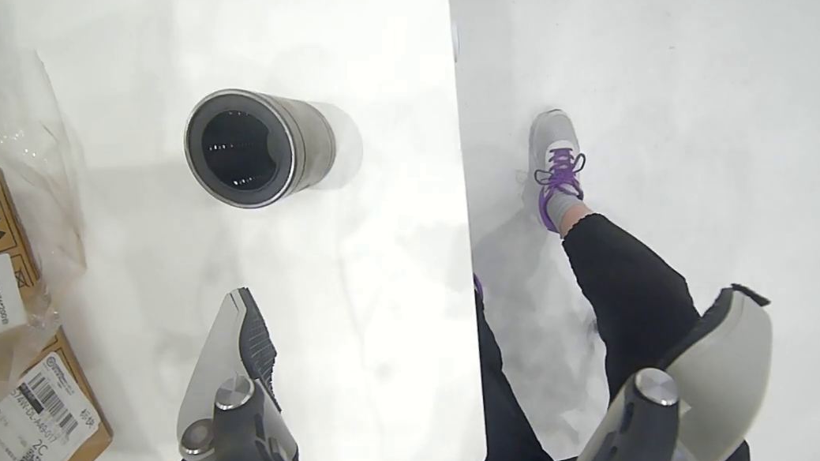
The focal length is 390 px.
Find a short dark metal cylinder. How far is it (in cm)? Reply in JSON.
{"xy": [253, 149], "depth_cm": 20.3}
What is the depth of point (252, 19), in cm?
21.6
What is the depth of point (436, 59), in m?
0.225
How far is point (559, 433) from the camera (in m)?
0.979
